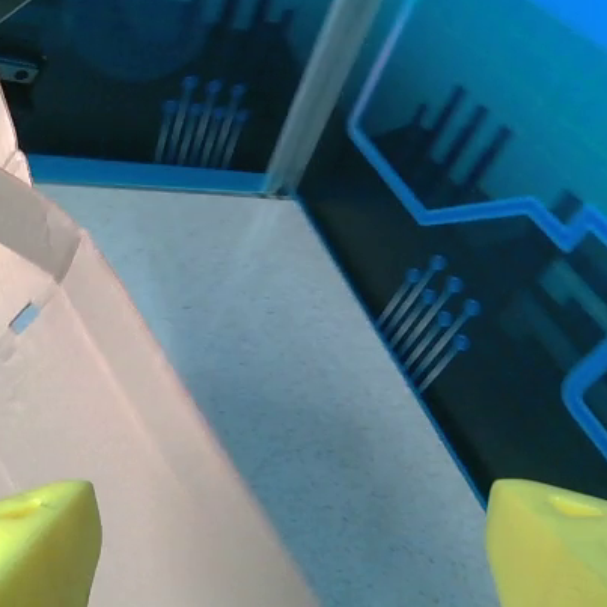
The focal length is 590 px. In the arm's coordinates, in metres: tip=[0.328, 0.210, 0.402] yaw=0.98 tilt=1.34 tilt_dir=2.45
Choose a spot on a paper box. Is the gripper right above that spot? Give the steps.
Paper box: at (73, 393)
Going straight down, the gripper lands: below the picture
Error right in the picture ≈ -0.041 m
Error up in the picture ≈ 0.065 m
Picture right, in the arm's axes = (cos(yaw), sin(yaw)) = (cos(0.98), sin(0.98)) = (0.557, 0.830)
Picture up, in the arm's axes = (-sin(yaw), cos(yaw)) = (-0.830, 0.557)
Move = error right × picture right + error up × picture up = -0.041 × (0.557, 0.830) + 0.065 × (-0.830, 0.557) = (-0.077, 0.002) m
Goal = tip + move = (0.328, 0.210) + (-0.077, 0.002) = (0.251, 0.212) m
Length of the move = √((-0.077)² + 0.002²) = 0.077 m
Lined up (within 0.02 m)? 0.077 ≥ 0.02, so no
